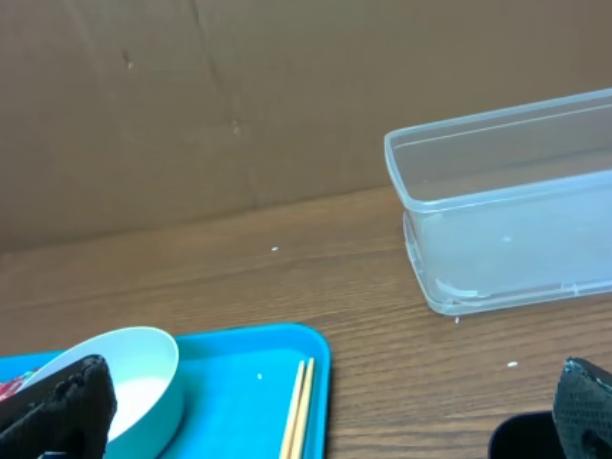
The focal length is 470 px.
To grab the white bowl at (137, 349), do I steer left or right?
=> left
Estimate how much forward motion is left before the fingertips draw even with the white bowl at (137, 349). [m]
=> 0.212
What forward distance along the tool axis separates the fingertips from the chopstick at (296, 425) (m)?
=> 0.144
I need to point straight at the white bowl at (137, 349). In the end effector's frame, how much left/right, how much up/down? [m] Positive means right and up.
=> -0.154, -0.179
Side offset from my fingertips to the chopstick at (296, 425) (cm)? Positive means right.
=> -2.4
